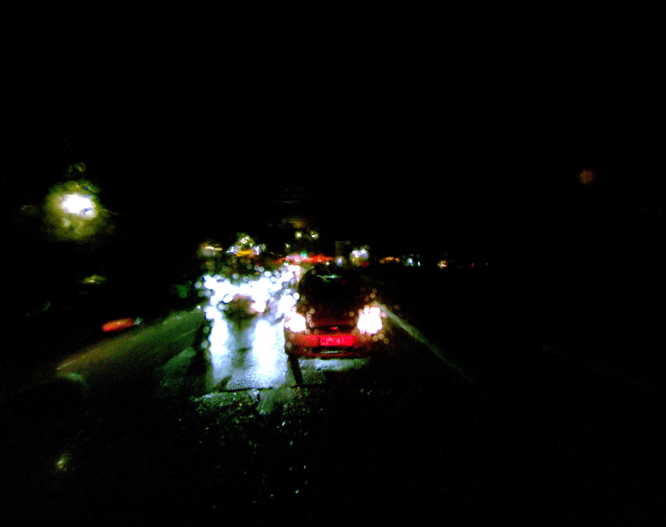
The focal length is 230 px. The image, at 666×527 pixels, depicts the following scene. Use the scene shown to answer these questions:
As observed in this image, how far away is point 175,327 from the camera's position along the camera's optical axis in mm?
3483

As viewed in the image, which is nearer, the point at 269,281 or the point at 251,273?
the point at 251,273

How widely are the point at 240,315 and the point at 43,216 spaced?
964cm

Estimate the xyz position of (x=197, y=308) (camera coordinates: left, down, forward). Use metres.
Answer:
(2.53, 0.78, 4.32)

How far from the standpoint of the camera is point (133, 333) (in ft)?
9.09

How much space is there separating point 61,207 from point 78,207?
0.72 metres

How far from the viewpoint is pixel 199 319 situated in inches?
163

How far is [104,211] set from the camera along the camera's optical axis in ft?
40.4

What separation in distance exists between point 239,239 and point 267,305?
6277 cm

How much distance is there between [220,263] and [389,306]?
22686mm

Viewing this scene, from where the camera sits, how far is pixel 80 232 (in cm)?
1108

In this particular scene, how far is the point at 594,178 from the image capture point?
270 cm

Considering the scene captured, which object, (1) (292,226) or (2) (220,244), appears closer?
(1) (292,226)

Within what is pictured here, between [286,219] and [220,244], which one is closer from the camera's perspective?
[286,219]

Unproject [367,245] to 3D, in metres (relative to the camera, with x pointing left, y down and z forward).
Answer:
(-8.78, -5.49, 62.19)

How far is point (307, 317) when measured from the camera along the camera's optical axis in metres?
3.81

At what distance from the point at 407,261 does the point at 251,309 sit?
59.7 meters

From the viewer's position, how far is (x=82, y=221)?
441 inches

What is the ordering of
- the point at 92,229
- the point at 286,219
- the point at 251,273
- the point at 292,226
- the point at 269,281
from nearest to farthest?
the point at 251,273 < the point at 269,281 < the point at 92,229 < the point at 286,219 < the point at 292,226

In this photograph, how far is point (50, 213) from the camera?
32.5 ft

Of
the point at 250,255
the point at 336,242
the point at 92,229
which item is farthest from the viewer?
the point at 336,242

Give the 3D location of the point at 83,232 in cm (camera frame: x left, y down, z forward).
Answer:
(1204, -160, 1121)

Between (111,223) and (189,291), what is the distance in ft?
42.5
